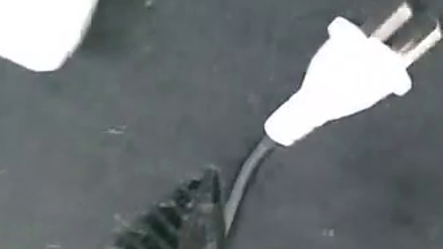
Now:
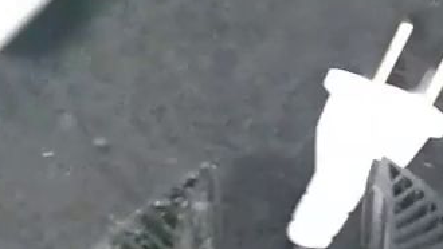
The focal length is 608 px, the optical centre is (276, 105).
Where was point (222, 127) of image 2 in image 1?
[243, 27]
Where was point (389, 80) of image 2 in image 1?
[380, 34]
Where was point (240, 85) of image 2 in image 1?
out of view
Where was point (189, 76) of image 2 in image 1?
out of view
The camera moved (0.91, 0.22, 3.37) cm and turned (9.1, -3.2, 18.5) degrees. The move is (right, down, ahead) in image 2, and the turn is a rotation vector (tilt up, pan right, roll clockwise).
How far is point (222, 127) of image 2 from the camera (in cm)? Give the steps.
In image 1: (243, 27)
Lens distortion: small
With the camera's turn undone = (243, 27) rotated by (-9.1, 3.2, -18.5) degrees = (269, 131)
Disparity in x = 269 − 222 = 47 px
Pixels from centre = 269 − 276 = -7 px
Depth = (focal length × move right − pixels from centre × move ahead) / disparity = (608 × 0.91 − (-7) × 3.37) / 47 = (553.28 − (-23.59)) / 47 = 576.87 / 47 = 12.3 cm
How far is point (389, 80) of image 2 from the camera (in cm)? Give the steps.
In image 1: (380, 34)
Lens distortion: small
With the camera's turn undone = (380, 34) rotated by (-9.1, 3.2, -18.5) degrees = (401, 94)
Disparity in y = 94 − 80 = 14 px
Pixels from centre = 94 − 105 = -11 px
Depth = (focal length × move down − pixels from centre × move ahead) / disparity = (608 × 0.22 − (-11) × 3.37) / 14 = (133.76 − (-37.07)) / 14 = 170.83 / 14 = 12.2 cm
